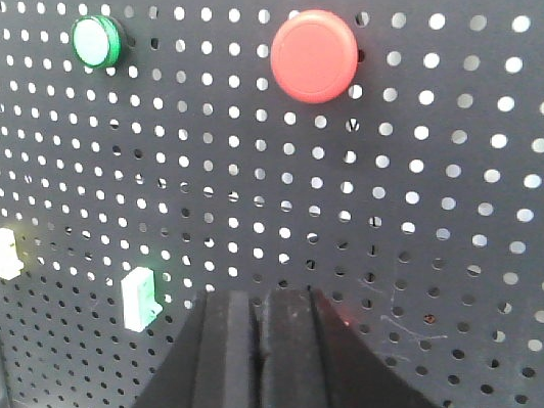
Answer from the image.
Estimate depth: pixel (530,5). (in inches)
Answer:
About 7.9 inches.
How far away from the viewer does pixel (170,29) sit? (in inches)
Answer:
About 10.3 inches.
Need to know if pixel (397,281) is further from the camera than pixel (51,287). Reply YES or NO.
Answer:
NO.
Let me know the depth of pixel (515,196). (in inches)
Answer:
About 8.8 inches.
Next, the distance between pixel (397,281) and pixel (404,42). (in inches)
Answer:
About 4.6 inches.
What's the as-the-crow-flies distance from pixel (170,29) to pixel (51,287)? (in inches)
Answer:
About 8.6 inches.
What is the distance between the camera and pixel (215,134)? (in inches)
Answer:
About 10.7 inches.
